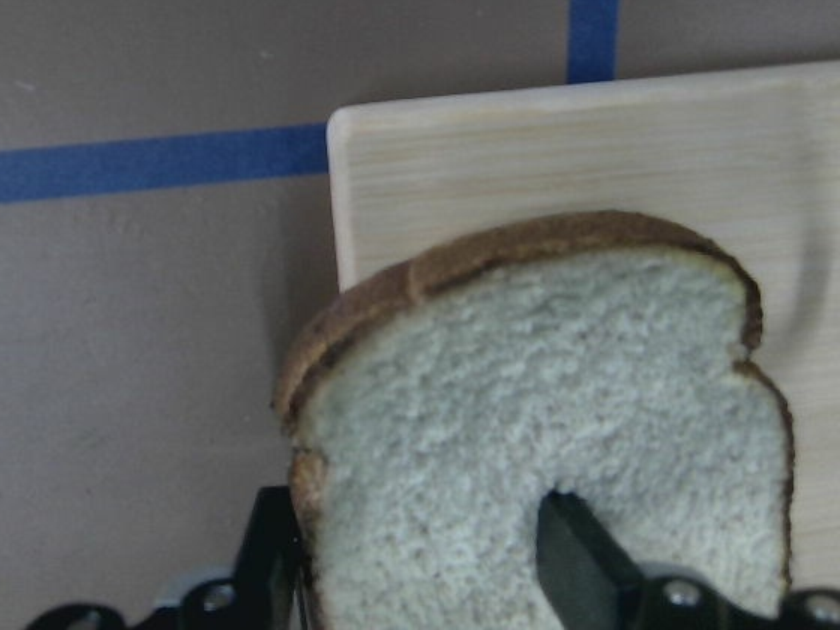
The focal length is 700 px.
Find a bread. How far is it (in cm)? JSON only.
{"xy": [564, 353], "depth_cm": 12.8}
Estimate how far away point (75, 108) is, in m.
0.134
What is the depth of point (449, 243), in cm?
13.5
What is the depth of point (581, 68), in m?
0.142
